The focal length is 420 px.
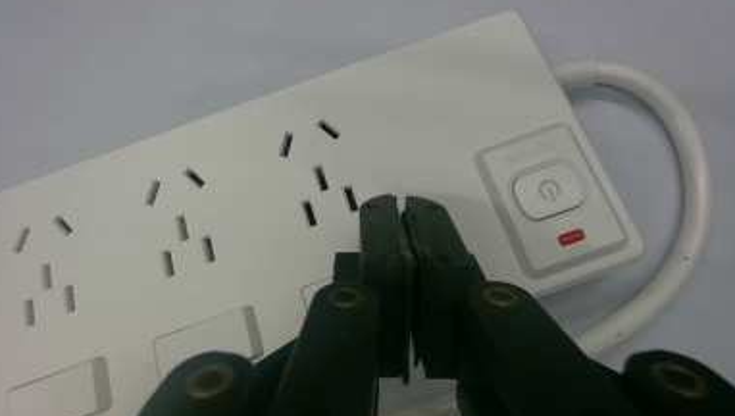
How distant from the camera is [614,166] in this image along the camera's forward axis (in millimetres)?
140

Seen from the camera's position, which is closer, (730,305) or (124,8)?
(730,305)

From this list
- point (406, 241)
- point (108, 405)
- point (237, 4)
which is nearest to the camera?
point (406, 241)

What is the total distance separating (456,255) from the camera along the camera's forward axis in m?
0.074

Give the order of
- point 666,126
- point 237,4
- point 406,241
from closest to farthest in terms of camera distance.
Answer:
point 406,241, point 666,126, point 237,4

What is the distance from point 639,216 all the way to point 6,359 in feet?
0.646

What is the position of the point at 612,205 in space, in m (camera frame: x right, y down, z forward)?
(0.066, -0.001, 0.112)

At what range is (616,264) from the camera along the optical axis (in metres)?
0.109

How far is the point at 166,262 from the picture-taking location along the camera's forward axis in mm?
122

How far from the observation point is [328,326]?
0.206ft

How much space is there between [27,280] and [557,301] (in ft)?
0.532

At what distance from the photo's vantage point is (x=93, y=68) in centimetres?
17.4

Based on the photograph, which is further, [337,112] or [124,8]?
[124,8]

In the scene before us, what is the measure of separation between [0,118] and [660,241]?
0.832ft

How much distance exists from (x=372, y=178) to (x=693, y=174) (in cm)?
10.2

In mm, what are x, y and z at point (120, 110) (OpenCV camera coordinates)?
(-100, -39, 167)

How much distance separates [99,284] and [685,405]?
137 millimetres

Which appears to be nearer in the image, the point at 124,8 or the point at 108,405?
the point at 108,405

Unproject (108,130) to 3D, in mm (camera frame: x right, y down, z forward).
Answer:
(-103, -31, 165)

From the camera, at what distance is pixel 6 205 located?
0.434 feet

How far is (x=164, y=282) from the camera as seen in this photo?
0.120 meters

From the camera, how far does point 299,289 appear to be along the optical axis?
0.115 meters
